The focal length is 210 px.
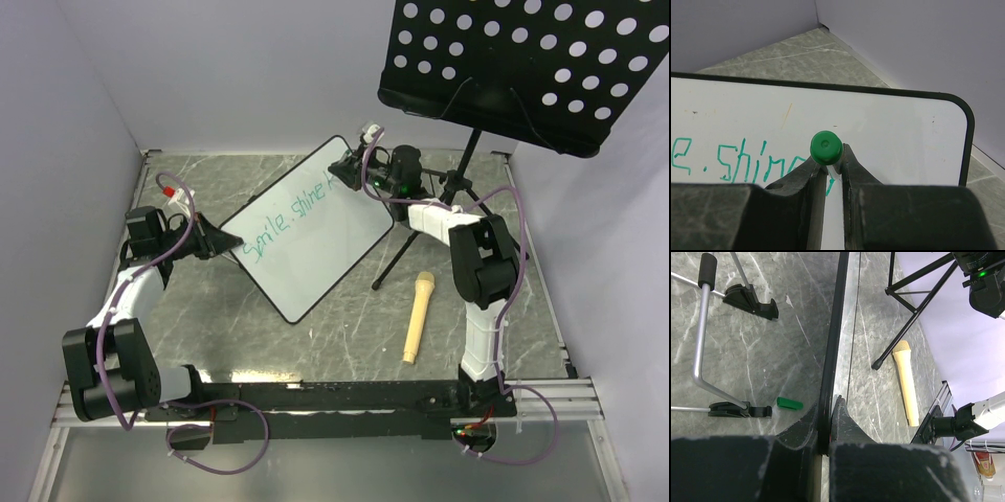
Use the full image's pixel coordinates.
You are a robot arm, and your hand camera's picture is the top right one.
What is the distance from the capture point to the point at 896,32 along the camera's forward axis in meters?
0.425

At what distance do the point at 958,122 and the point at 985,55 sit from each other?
19.3 centimetres

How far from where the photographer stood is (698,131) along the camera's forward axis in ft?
0.705

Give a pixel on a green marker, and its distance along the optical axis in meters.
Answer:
(826, 147), 0.095 meters

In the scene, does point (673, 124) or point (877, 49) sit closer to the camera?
point (673, 124)

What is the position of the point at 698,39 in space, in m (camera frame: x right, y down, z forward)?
(-0.396, -0.233, 0.561)

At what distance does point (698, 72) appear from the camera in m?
0.567

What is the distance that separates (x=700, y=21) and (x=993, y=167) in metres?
0.749

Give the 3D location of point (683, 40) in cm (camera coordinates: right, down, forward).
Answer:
(-42.5, -22.3, 54.5)

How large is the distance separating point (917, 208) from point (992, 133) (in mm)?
394

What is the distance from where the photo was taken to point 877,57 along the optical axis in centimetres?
52.2

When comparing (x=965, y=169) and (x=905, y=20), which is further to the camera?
(x=905, y=20)

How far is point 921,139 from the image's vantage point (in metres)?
0.177

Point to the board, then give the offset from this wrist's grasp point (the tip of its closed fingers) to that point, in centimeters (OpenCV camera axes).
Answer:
(895, 130), offset (5.2, -1.3, 3.2)

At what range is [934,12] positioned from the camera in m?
0.333

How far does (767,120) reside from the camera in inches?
7.97

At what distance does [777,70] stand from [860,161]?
0.443 metres

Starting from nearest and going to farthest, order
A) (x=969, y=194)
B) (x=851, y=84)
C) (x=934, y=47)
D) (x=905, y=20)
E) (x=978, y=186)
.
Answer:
1. (x=969, y=194)
2. (x=978, y=186)
3. (x=934, y=47)
4. (x=905, y=20)
5. (x=851, y=84)

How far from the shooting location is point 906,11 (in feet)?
1.243
